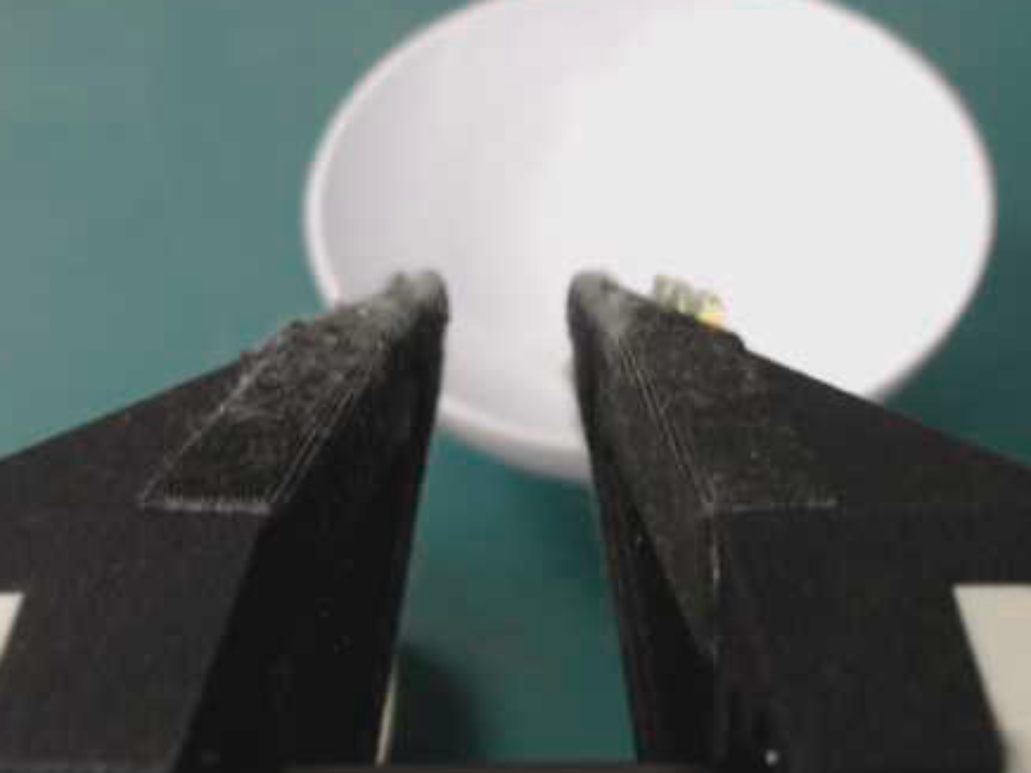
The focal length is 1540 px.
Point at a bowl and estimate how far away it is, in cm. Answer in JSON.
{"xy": [652, 176], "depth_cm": 41.0}
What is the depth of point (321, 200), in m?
0.352
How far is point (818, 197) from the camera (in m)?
0.393
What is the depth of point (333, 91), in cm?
47.5
